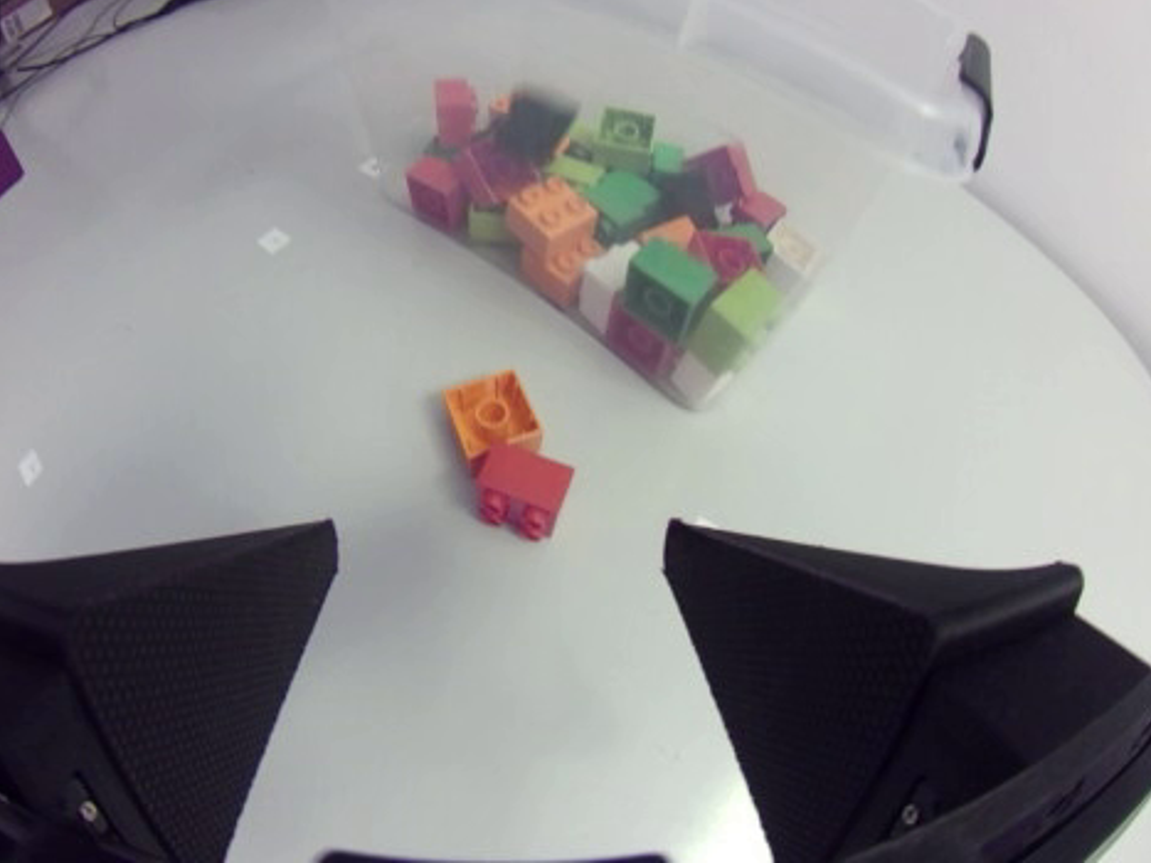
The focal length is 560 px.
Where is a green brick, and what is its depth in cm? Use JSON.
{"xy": [669, 284], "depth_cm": 19.5}
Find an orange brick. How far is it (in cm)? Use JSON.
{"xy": [548, 210], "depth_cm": 21.0}
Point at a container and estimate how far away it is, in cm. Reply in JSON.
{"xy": [767, 89], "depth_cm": 10.5}
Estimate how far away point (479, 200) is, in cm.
24.3
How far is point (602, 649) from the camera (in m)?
0.196
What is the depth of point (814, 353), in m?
0.269
